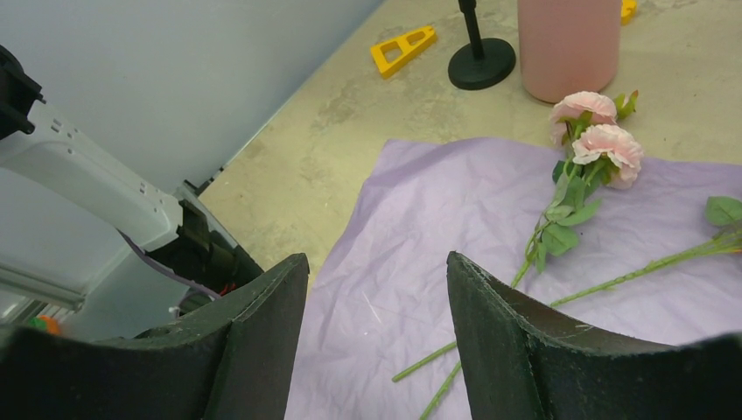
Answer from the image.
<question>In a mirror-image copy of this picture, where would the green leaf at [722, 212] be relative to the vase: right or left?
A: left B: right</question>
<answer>A</answer>
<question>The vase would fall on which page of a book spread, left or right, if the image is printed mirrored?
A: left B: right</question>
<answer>A</answer>
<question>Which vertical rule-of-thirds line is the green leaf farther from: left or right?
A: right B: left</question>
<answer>B</answer>
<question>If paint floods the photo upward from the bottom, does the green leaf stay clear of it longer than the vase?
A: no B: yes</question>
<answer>A</answer>
